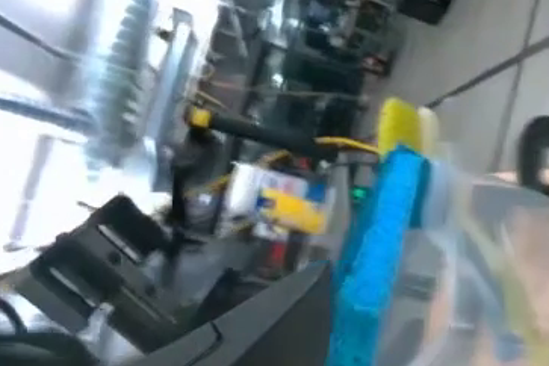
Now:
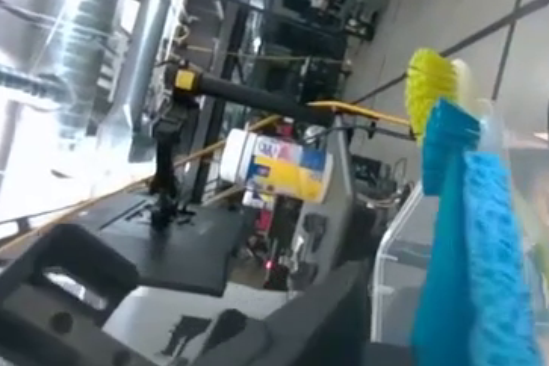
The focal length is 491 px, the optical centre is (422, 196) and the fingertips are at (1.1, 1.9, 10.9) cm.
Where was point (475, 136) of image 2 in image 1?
[427, 178]
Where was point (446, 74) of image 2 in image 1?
[411, 121]
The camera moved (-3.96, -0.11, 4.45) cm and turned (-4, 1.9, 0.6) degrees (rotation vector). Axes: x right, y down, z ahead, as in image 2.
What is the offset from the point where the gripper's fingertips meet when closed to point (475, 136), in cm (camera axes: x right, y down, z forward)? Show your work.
Match in image 1: (427, 178)
Lens distortion: small
Corrected for the turn = (427, 178) rotated by (4, -1.9, -0.6) degrees = (410, 144)
Shift in x = 410 - 475 = -65 px
Pixels from centre = 410 - 422 = -12 px
Depth = (focal length · move right - pixels from centre · move ahead) / shift = (491 · (-3.96) - (-12) · 4.45) / (-65) = (-1944.36 - (-53.4)) / (-65) = -1890.96 / (-65) = 29.1 cm
Right of the camera = (x - centre x) · depth / focal length = (475 - 422) · 29.1 / 491 = 3.1 cm
Down from the camera = (y - centre y) · depth / focal length = (136 - 196) · 29.1 / 491 = -3.6 cm
Offset = (right, down, depth) - fingertips = (3.1, -3.6, 29.1) - (1.1, 1.9, 10.9) = (2.0, -5.5, 18.2) cm
Between the fingers? no
